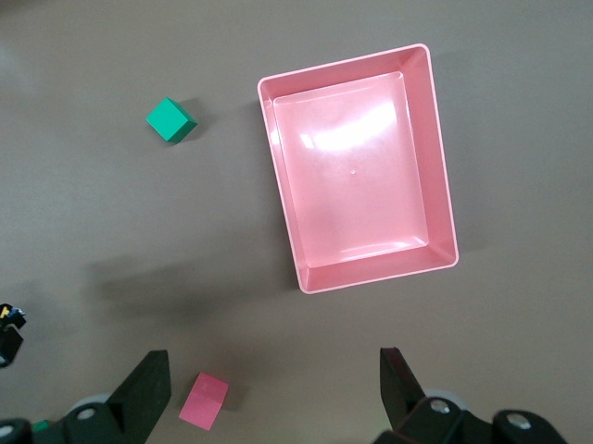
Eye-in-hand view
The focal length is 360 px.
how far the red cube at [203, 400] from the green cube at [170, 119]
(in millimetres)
484 millimetres.
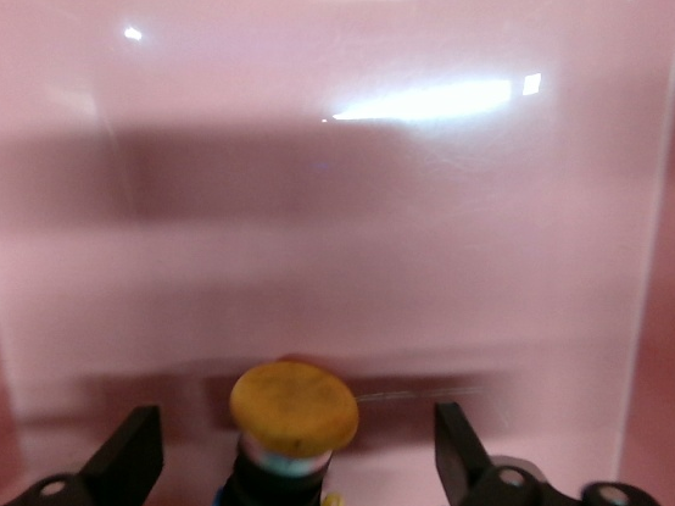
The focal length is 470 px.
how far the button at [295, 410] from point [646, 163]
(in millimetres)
132 millimetres.
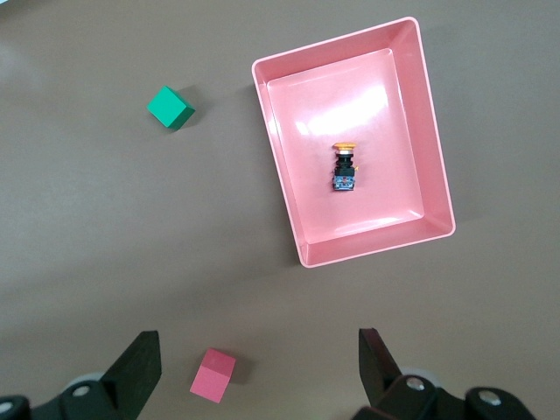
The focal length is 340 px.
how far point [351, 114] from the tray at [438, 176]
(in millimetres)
180 millimetres.
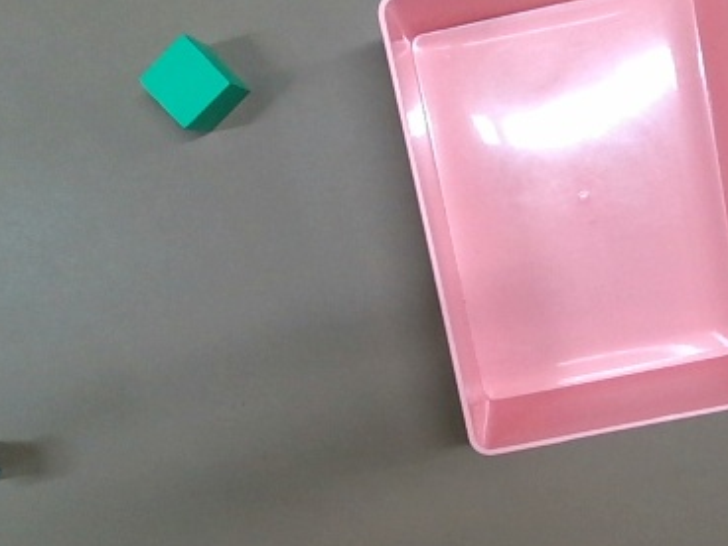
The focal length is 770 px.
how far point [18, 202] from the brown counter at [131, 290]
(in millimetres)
116 millimetres.
